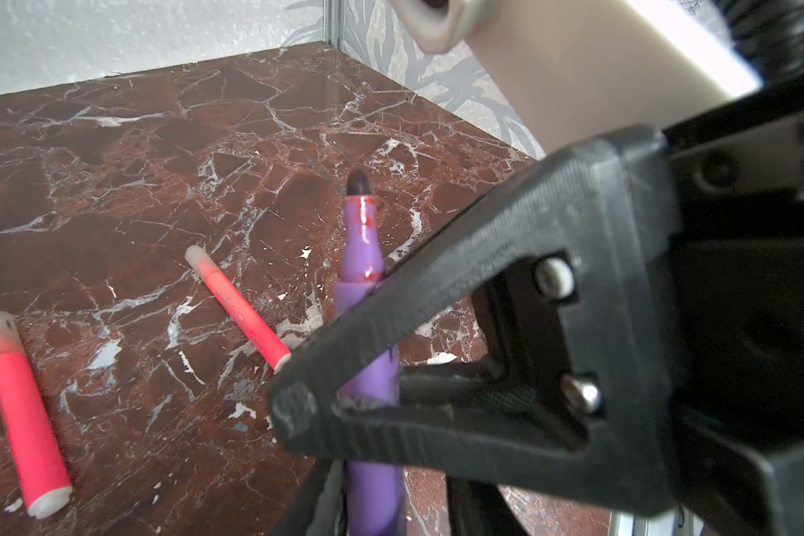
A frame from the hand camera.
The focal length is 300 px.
**Question:** What planar nudge makes the fingers point straight at the purple pen, in mm?
**Answer:** 4 millimeters to the left, then 1 millimeter down

